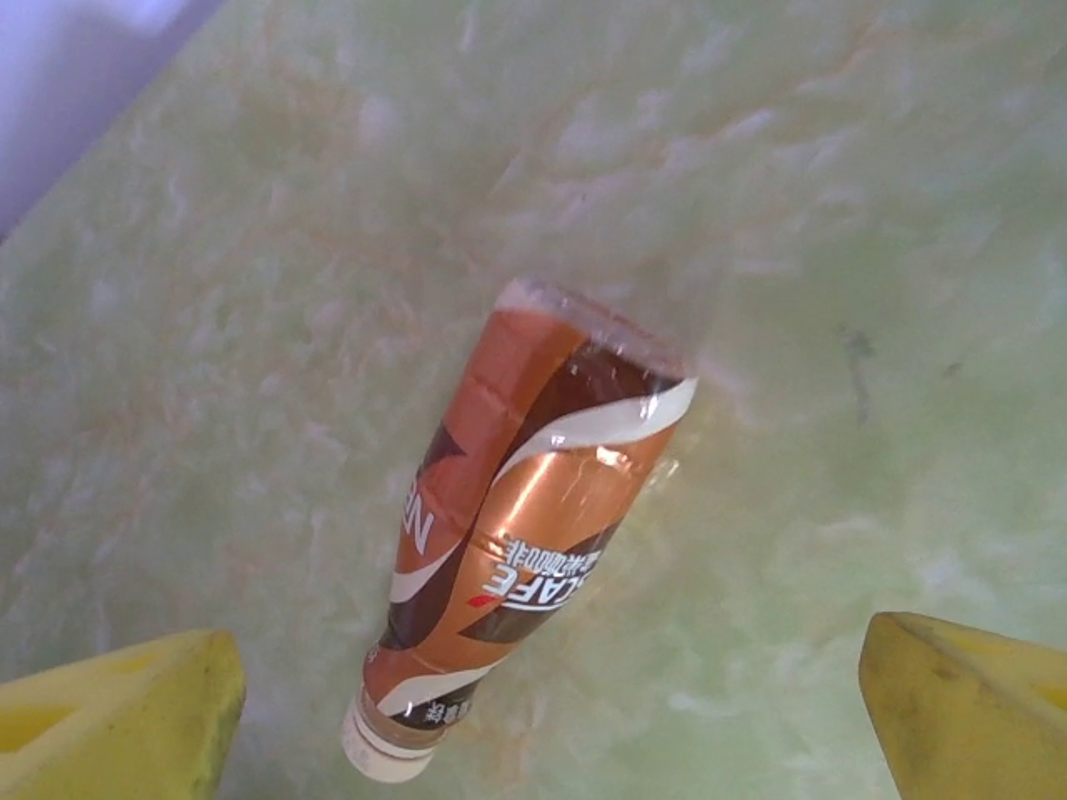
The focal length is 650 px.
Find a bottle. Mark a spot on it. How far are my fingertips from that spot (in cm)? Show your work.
Where the fingertips would meet: at (550, 655), depth ≈ 9.3 cm
Bottle: at (572, 399), depth ≈ 15.0 cm
Ahead = object depth - fingertip depth = 15.0 - 9.3 = 5.7 cm
Right of the fingertips ≈ 0.6 cm
Down from the fingertips ≈ -3.7 cm
Distance = sqrt(ahead^2 + right^2 + down^2) = sqrt(5.7^2 + 0.6^2 + (-3.7)^2) = 6.8 cm
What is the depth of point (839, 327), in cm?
18.6
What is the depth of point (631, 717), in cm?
20.1
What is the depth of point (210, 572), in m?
0.283
